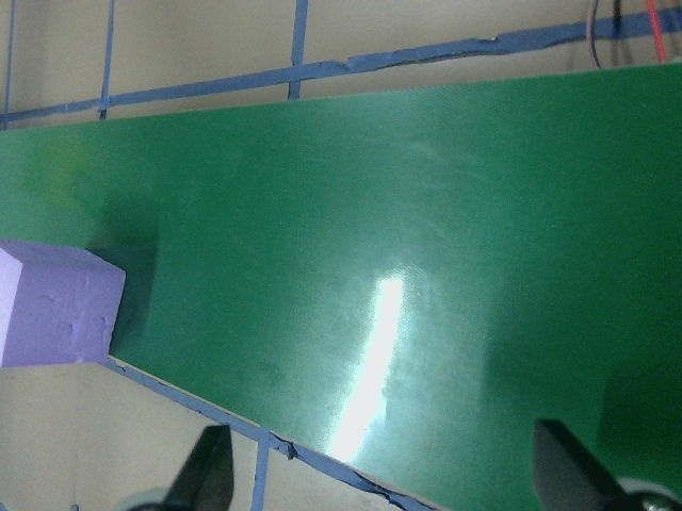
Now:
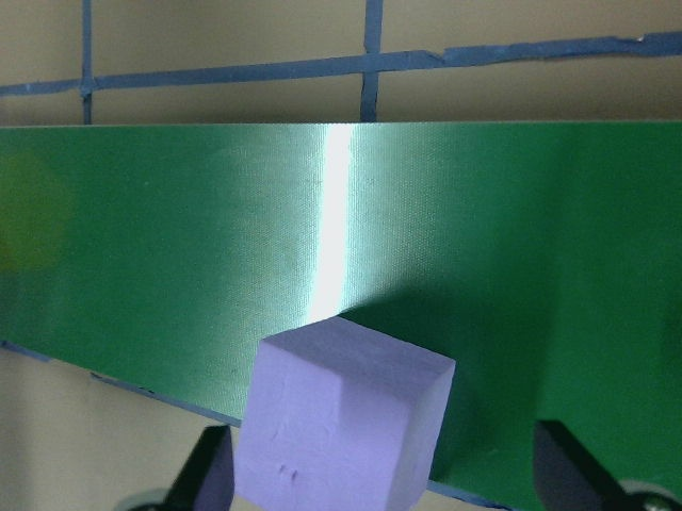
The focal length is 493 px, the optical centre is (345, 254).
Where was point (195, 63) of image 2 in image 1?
[176, 81]
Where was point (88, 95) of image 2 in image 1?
[104, 110]
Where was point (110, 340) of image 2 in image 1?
hidden
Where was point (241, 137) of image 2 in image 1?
[164, 125]
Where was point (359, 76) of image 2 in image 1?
[287, 84]
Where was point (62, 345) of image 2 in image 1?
hidden
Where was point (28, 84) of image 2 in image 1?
[66, 104]
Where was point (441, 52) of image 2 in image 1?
[345, 61]
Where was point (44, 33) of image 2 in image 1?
[80, 63]
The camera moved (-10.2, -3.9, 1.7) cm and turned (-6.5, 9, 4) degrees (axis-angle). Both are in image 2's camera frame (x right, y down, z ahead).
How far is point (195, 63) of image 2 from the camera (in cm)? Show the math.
Same point in image 1: (176, 81)
Lens distortion: small
With the camera's turn undone = (176, 81) rotated by (6.5, -9, -4) degrees = (57, 16)
Parallax in x = 57 - 195 = -138 px
Pixels from centre = 57 - 345 = -288 px
Depth = (focal length * move right - pixels from centre * move ahead) / parallax = (493 * (-10.2) - (-288) * 1.7) / (-138) = (-5028.6 - (-489.6)) / (-138) = -4539 / (-138) = 32.9 cm
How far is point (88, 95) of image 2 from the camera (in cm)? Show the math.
Same point in image 1: (104, 110)
Lens distortion: small
With the camera's turn undone = (104, 110) rotated by (6.5, -9, -4) degrees = (-27, 51)
Parallax in x = -27 - 88 = -115 px
Pixels from centre = -27 - 345 = -372 px
Depth = (focal length * move right - pixels from centre * move ahead) / parallax = (493 * (-10.2) - (-372) * 1.7) / (-115) = (-5028.6 - (-632.4)) / (-115) = -4396.2 / (-115) = 38.2 cm
